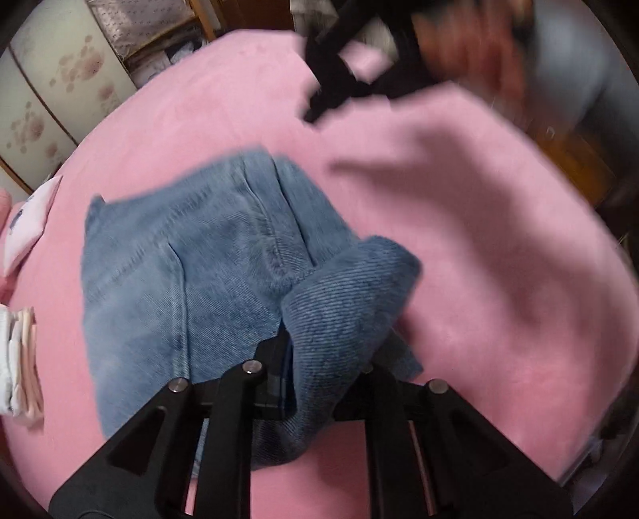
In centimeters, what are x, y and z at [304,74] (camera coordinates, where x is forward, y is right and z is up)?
(39.7, -2.2, 37.5)

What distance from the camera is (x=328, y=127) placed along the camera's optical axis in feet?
0.96

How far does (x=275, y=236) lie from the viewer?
0.663ft

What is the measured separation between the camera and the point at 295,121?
316 millimetres

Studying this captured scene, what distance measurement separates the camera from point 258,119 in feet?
1.12

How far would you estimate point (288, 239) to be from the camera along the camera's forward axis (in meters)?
0.20

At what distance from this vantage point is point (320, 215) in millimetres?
216

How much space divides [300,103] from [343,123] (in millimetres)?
102

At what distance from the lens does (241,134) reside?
0.33m

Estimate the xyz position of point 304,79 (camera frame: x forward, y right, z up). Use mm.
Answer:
(386, -21, 348)

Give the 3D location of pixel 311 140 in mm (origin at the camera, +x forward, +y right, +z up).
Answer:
(287, -5, 149)

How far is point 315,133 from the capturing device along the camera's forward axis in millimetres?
294

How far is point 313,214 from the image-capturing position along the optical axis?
0.705 ft
